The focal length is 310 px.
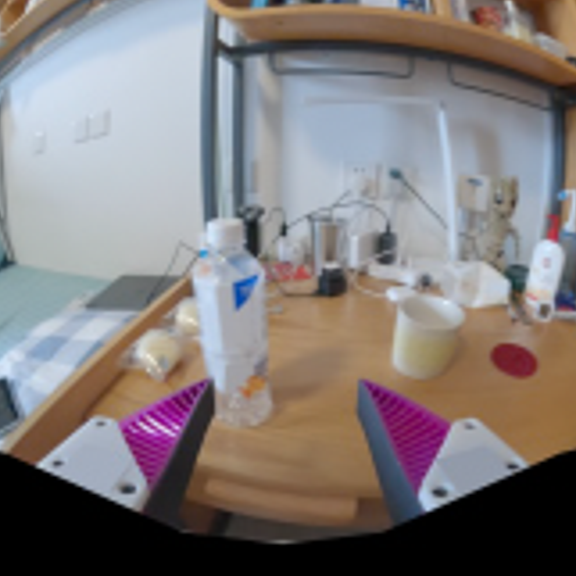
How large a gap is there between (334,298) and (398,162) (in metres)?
0.343

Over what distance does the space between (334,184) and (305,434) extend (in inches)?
21.74

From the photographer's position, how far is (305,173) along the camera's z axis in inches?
27.07

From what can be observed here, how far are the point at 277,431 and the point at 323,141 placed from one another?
59.8 cm

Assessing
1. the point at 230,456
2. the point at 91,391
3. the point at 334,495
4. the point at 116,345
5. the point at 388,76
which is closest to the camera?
the point at 334,495

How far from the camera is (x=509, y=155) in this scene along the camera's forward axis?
0.556 meters

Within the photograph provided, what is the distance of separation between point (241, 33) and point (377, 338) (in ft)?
1.962

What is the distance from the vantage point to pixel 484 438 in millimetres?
78

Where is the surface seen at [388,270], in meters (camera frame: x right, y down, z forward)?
(0.208, -0.035, 0.628)

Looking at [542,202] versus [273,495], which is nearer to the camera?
[273,495]

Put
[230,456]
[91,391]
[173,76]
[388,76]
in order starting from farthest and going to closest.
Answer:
[173,76] > [388,76] > [91,391] > [230,456]

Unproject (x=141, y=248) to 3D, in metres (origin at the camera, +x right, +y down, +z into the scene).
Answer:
(-0.461, -0.116, 0.902)

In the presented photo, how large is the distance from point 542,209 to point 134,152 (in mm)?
1150

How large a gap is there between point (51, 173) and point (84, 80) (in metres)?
0.380

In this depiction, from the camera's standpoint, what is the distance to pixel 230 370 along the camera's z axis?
276 millimetres

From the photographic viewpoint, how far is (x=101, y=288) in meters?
0.931

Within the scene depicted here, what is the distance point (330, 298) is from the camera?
0.591 metres

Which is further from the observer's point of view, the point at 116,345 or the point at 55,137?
the point at 55,137

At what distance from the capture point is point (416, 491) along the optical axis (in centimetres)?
6.6

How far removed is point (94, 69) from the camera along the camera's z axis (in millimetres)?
677

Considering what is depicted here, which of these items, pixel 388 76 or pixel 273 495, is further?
pixel 388 76

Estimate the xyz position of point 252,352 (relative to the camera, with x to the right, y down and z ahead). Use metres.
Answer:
(-0.032, 0.059, 0.279)

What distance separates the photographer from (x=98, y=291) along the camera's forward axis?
90.8 centimetres
